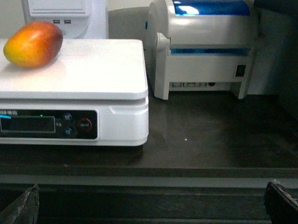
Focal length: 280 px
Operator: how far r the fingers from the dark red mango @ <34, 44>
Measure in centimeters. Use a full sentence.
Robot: The dark red mango @ <34, 44> is located 32.8 cm from the end effector's fingertips.
